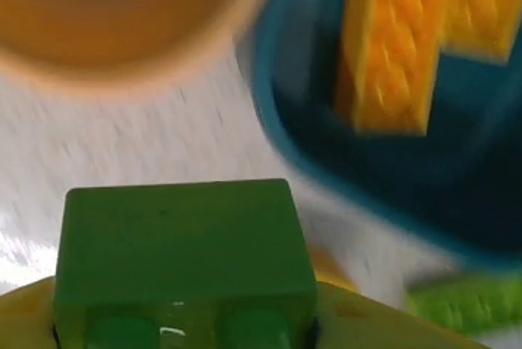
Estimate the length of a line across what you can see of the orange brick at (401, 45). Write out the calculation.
Actual size ≈ 3.7 cm
Opposite edges: (341, 39), (439, 49)
Apparent size = √((439 - 341)² + (49 - 39)²) = 99 px
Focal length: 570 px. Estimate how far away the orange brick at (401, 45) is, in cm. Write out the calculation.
Depth = focal length · actual size / apparent size = 570 · 3.7 / 99 = 21.3 cm
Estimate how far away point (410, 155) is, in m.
0.258
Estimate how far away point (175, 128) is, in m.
0.237
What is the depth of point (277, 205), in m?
0.080
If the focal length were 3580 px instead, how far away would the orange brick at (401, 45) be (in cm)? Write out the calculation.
Depth = focal length · actual size / apparent size = 3580 · 3.7 / 99 = 133.8 cm
